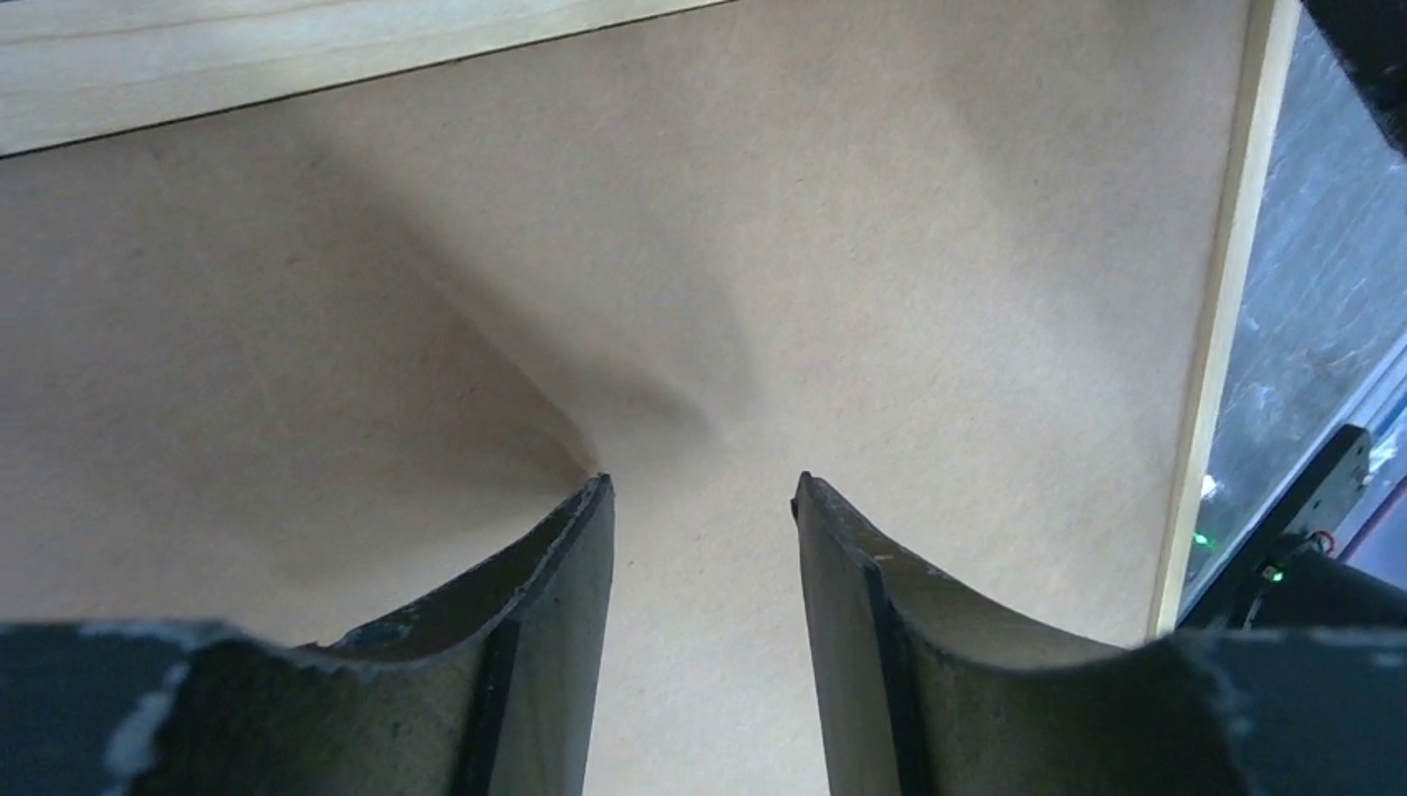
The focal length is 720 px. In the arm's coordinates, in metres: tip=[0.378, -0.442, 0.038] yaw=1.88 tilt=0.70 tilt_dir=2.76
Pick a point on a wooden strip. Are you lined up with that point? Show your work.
Wooden strip: pixel (115, 67)
Going straight down, the gripper lands at: (670, 458)
Offset right in the image ≈ -0.082 m
Offset up in the image ≈ 0.078 m
Image right, in the arm's axes = (cos(yaw), sin(yaw)) = (cos(1.88), sin(1.88)) = (-0.304, 0.953)
Image up, in the arm's axes = (-sin(yaw), cos(yaw)) = (-0.953, -0.304)
Move = offset right · image right + offset up · image up = -0.082 · (-0.304, 0.953) + 0.078 · (-0.953, -0.304) = (-0.049, -0.102) m
New position = tip + move = (0.378, -0.442) + (-0.049, -0.102) = (0.329, -0.544) m
Length of the move = √((-0.049)² + (-0.102)²) = 0.113 m
Lined up (within 0.02 m)? 0.113 ≥ 0.02, so no
